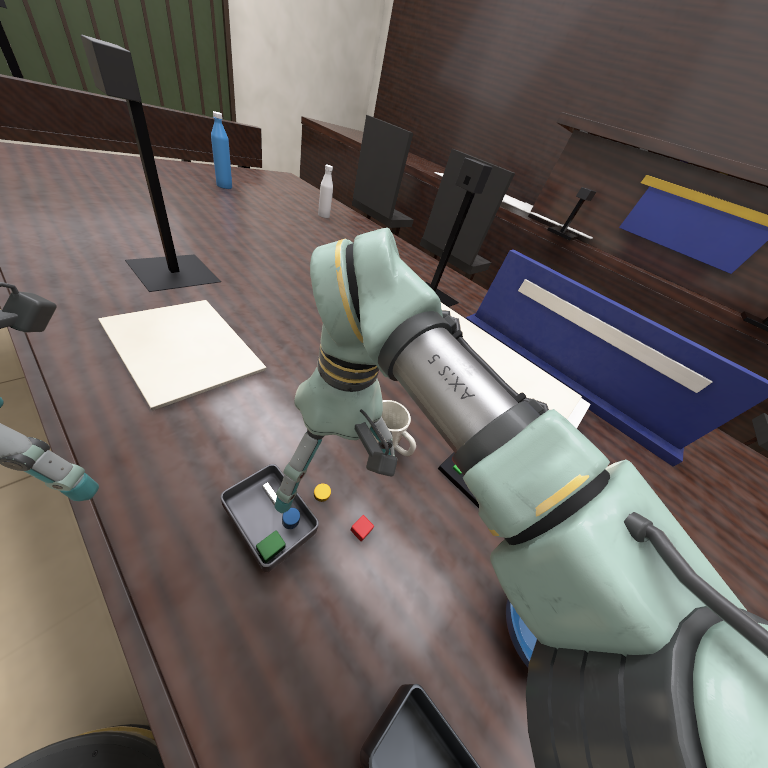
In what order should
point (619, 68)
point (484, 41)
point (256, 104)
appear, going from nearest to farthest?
point (619, 68)
point (484, 41)
point (256, 104)

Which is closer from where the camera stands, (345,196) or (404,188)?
(404,188)

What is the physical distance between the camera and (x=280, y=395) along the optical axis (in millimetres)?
625

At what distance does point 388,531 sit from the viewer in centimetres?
48.3

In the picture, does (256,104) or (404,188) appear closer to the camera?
(404,188)

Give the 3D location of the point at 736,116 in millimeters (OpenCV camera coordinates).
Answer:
(2150, -1631, 1786)

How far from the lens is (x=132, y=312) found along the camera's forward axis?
2.252 feet

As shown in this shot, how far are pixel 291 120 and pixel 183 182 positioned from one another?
13.006 ft

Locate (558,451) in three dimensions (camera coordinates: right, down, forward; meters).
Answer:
(0.081, 0.031, 0.136)

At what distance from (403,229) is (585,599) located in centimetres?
301.8

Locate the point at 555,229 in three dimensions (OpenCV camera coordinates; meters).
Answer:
(1.105, -0.995, 1.886)

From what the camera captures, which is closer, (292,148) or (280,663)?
(280,663)

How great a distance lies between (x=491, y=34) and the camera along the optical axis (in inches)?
95.20

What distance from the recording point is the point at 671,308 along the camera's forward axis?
66.83 inches

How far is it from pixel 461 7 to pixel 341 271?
3.932 meters

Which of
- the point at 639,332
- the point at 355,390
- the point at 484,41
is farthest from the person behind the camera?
the point at 484,41

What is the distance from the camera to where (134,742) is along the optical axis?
588 mm

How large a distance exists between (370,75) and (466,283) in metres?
5.328

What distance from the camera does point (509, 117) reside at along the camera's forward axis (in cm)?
253.6

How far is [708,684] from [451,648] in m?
0.411

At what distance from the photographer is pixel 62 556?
0.936m

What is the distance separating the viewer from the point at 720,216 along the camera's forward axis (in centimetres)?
151.1

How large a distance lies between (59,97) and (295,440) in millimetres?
2082
